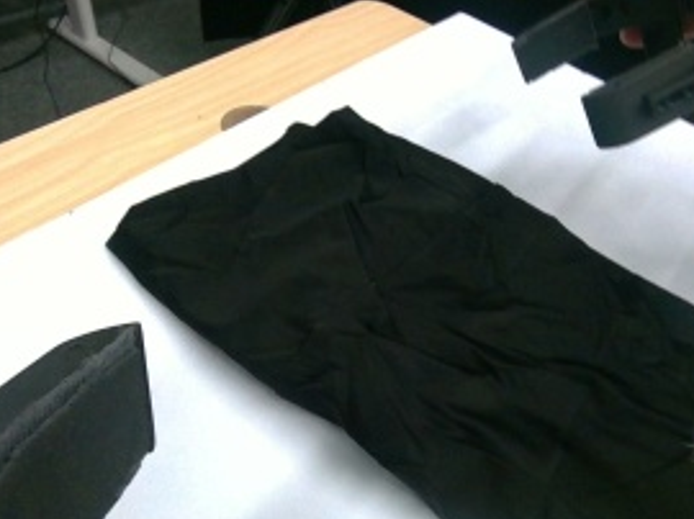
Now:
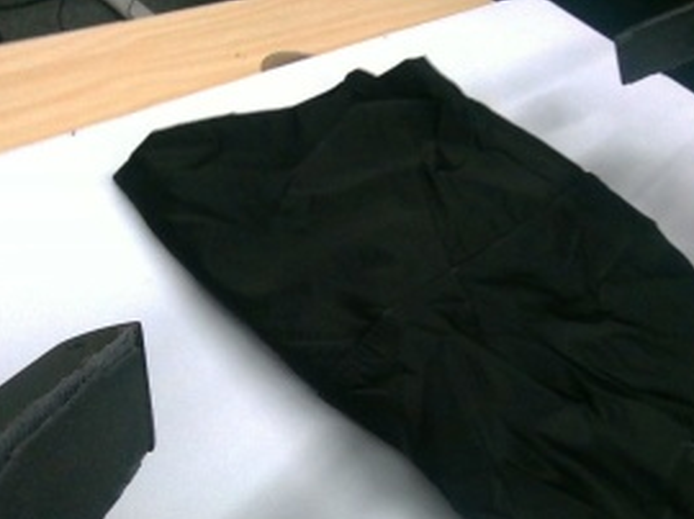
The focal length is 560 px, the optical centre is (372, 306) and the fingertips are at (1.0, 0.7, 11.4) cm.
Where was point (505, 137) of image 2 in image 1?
[420, 163]
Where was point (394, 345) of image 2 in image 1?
[325, 349]
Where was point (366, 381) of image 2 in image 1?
[307, 379]
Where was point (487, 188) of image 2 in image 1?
[403, 212]
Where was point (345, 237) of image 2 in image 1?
[288, 269]
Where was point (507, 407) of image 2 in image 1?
[419, 385]
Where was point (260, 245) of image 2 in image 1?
[223, 284]
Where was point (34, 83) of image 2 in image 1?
[36, 170]
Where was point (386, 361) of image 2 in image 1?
[320, 362]
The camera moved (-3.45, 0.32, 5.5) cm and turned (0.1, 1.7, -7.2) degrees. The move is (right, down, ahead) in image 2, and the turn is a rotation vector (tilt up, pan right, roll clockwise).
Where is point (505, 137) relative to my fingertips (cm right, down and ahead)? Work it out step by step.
Match in image 1: (420, 163)
Lens distortion: small
Without the rotation = (420, 163) rotated by (-0.1, -1.7, 7.2) degrees = (421, 170)
Parallax in x = 421 - 505 = -84 px
Pixels from centre = 421 - 372 = 49 px
Depth = (focal length · move right - pixels from centre · move ahead) / parallax = (560 · (-3.45) - 49 · 5.5) / (-84) = (-1932 - 269.5) / (-84) = -2201.5 / (-84) = 26.2 cm
Right of the camera = (x - centre x) · depth / focal length = (505 - 372) · 26.2 / 560 = 6.2 cm
Down from the camera = (y - centre y) · depth / focal length = (137 - 306) · 26.2 / 560 = -7.9 cm
From the fingertips = (right, down, depth) - fingertips = (6.2, -7.9, 26.2) - (1.0, 0.7, 11.4) = (5.2, -8.6, 14.8) cm
Between the fingers? no
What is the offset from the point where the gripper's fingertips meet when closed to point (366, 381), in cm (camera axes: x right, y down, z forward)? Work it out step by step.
Match in image 1: (307, 379)
Lens distortion: small
Without the rotation = (307, 379) rotated by (-0.1, -1.7, 7.2) degrees = (281, 370)
Parallax in x = 281 - 366 = -85 px
Pixels from centre = 281 - 372 = -91 px
Depth = (focal length · move right - pixels from centre · move ahead) / parallax = (560 · (-3.45) - (-91) · 5.5) / (-85) = (-1932 - (-500.5)) / (-85) = -1431.5 / (-85) = 16.8 cm
Right of the camera = (x - centre x) · depth / focal length = (366 - 372) · 16.8 / 560 = -0.2 cm
Down from the camera = (y - centre y) · depth / focal length = (381 - 306) · 16.8 / 560 = 2.2 cm
From the fingertips = (right, down, depth) - fingertips = (-0.2, 2.2, 16.8) - (1.0, 0.7, 11.4) = (-1.2, 1.5, 5.4) cm
Between the fingers? no
